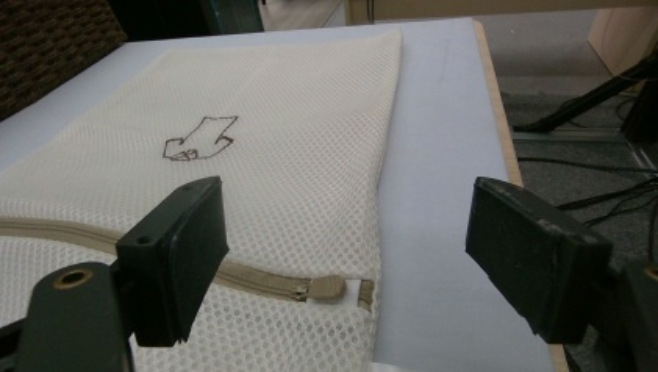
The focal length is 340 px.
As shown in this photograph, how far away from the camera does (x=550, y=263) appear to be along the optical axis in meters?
0.07

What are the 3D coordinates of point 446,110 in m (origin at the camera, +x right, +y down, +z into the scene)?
(0.089, -0.057, 0.257)

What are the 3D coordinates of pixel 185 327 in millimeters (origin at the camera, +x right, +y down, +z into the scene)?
(-32, 31, 74)

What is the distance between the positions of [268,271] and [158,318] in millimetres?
105

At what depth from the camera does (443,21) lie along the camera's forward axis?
1.279 feet

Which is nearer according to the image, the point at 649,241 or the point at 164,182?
the point at 164,182

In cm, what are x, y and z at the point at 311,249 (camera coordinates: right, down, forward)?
(-0.9, 3.3, 17.9)

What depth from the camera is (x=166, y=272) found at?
0.222ft

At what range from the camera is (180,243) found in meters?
0.07

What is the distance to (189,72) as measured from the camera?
38.2 centimetres

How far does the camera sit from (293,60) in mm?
361

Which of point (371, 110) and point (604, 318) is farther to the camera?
point (371, 110)

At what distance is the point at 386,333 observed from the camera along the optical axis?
0.14m

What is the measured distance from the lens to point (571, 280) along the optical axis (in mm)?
66

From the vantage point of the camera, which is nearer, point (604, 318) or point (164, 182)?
point (604, 318)

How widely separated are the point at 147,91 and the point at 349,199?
0.926ft

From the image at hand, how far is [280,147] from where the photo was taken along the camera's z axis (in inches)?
9.81

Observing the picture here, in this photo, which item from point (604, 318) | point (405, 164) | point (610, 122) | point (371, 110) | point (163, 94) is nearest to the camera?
point (604, 318)

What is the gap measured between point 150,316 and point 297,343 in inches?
3.39

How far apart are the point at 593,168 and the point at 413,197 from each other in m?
1.16

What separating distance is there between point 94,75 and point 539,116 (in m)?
1.38

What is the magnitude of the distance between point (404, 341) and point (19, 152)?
1.197 ft

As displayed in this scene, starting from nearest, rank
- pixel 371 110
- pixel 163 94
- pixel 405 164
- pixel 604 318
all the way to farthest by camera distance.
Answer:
pixel 604 318 → pixel 405 164 → pixel 371 110 → pixel 163 94
